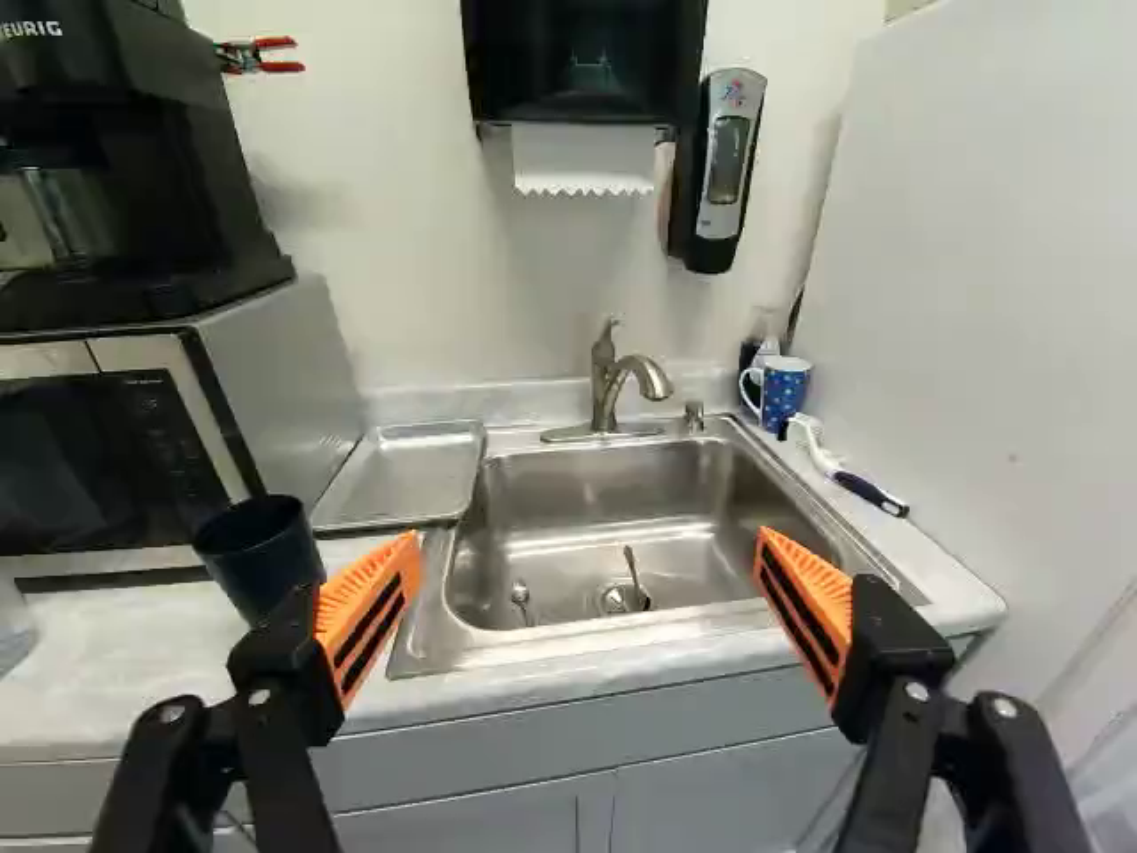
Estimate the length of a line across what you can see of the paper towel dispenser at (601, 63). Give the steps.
Physical size ≈ 28.6 cm
Opposite edges: (468, 63), (699, 63)
Size in pixels = 699 − 468 = 231 px
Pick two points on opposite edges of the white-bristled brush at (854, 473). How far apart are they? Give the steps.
Physical size ≈ 26.8 cm
Opposite edges: (787, 420), (905, 514)
Size in pixels = √((905 − 787)² + (514 − 420)²) = 151 px
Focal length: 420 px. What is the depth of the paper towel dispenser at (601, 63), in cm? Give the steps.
Distance from the camera = focal length × physical size ÷ size in pixels = 420 × 28.6 ÷ 231 = 52.0 cm
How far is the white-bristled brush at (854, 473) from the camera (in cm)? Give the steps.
Distance from the camera = focal length × physical size ÷ size in pixels = 420 × 26.8 ÷ 151 = 74.5 cm
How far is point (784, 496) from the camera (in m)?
0.710
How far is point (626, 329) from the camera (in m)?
0.907
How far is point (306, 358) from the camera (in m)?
0.637
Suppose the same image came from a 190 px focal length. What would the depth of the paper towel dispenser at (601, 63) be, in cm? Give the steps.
Distance from the camera = focal length × physical size ÷ size in pixels = 190 × 28.6 ÷ 231 = 23.5 cm
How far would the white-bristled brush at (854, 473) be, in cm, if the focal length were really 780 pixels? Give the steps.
Distance from the camera = focal length × physical size ÷ size in pixels = 780 × 26.8 ÷ 151 = 138.4 cm
